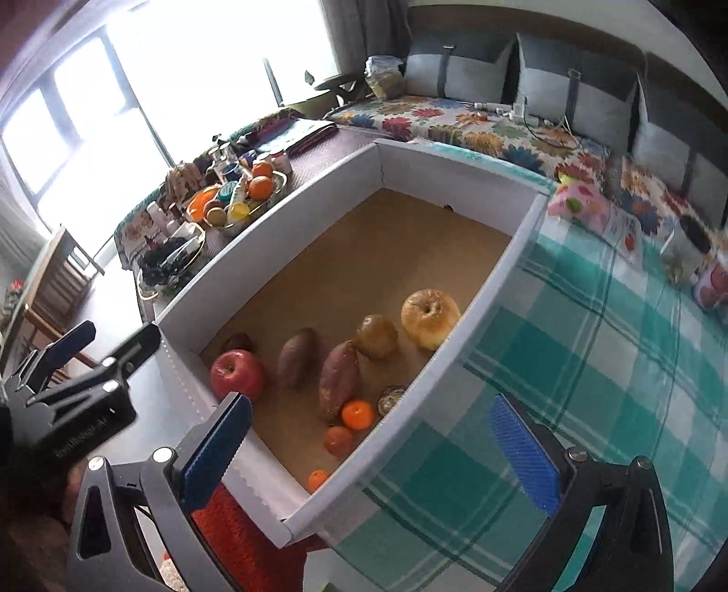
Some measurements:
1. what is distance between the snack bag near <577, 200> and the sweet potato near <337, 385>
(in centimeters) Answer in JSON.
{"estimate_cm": 48.1}
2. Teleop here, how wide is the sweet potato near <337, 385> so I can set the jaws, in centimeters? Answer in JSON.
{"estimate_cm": 3.9}
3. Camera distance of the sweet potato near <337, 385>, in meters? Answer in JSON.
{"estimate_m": 0.276}
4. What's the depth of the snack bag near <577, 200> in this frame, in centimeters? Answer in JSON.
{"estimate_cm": 35.5}
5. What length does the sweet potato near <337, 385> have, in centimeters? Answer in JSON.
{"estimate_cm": 8.6}
